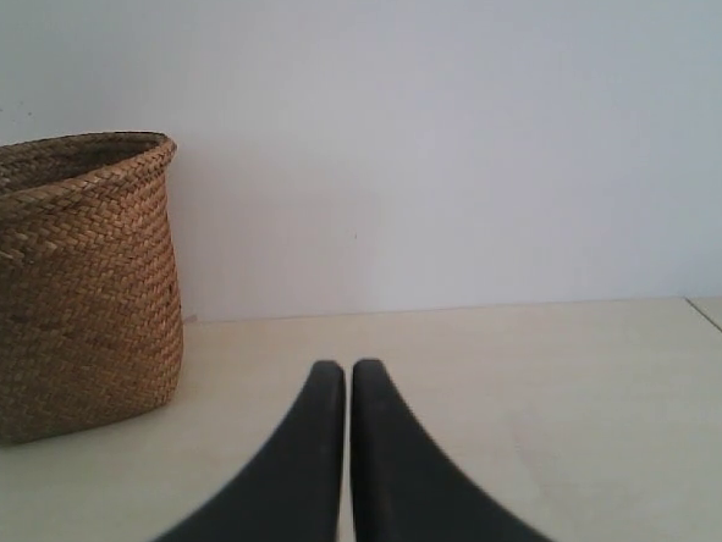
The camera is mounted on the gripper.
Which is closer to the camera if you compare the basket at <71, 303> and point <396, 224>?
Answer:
The basket at <71, 303>
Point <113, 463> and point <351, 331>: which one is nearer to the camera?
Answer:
Point <113, 463>
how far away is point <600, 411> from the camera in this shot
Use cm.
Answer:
54.3 cm
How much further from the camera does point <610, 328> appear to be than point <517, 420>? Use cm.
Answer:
13.5 cm
